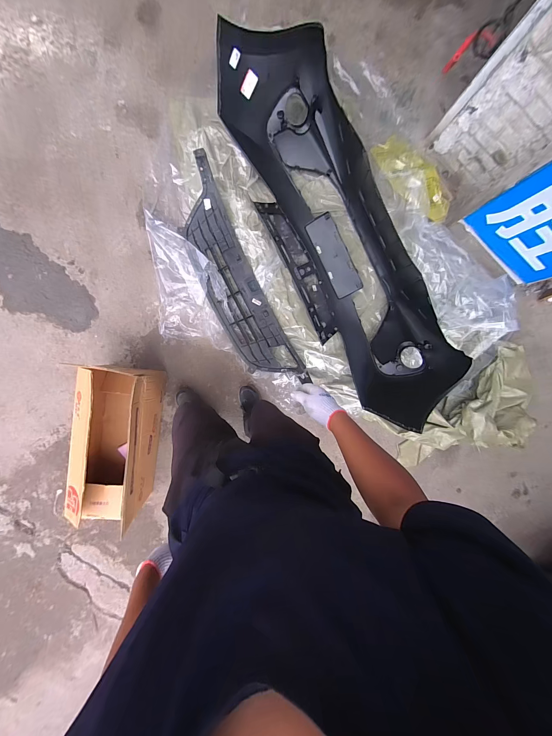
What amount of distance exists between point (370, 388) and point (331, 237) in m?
0.83

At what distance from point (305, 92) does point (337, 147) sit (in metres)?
0.25

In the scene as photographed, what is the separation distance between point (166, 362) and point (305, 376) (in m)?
0.74

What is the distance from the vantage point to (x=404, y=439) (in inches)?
62.98

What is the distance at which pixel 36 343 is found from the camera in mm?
1306

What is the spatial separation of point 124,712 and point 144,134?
1.82 metres

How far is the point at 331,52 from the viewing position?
1312 mm

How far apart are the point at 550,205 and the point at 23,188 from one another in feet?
7.46

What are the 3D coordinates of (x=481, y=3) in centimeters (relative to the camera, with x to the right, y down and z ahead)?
(107.1, -189.9, 140.3)

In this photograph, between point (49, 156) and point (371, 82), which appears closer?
point (49, 156)

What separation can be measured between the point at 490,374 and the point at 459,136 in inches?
48.81

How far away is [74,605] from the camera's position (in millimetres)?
1456

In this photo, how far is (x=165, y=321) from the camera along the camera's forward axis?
4.626 ft

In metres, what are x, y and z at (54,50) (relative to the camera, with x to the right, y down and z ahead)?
(-0.957, -1.373, 1.164)

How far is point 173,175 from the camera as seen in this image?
130.4 cm

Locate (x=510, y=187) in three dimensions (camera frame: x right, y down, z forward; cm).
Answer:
(100.8, -77.4, 115.9)

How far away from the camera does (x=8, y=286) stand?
1254 mm

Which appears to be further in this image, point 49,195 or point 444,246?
point 444,246

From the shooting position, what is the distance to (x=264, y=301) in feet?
4.77

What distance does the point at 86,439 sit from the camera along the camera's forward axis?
1112 millimetres
